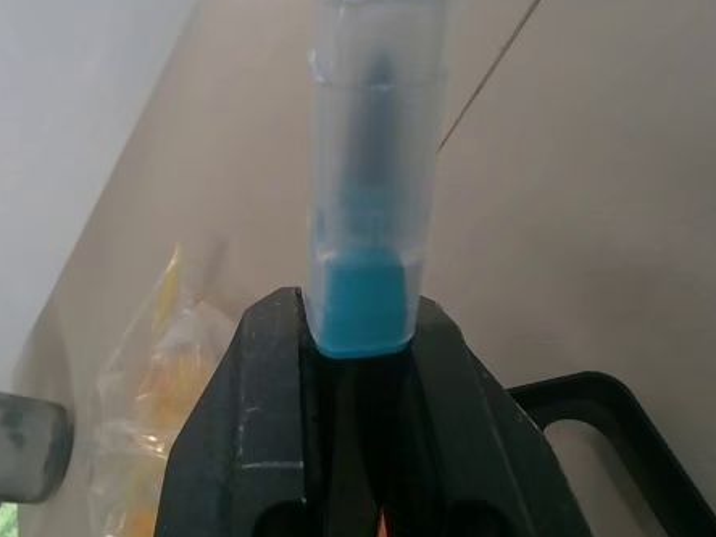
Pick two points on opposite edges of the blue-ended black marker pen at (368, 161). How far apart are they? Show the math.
True span ≈ 1.2 cm
Endpoints: (312, 161), (433, 162)
Span in pixels = sqrt((433 - 312)^2 + (162 - 161)^2) = 121 px
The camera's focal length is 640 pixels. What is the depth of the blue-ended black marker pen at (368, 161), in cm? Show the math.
Depth = focal length * true span / span in pixels = 640 * 1.2 / 121 = 6.3 cm
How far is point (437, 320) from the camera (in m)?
0.077
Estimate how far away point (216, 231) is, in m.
0.388
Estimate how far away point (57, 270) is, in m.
0.698
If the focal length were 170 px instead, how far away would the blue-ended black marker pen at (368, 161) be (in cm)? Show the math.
Depth = focal length * true span / span in pixels = 170 * 1.2 / 121 = 1.7 cm
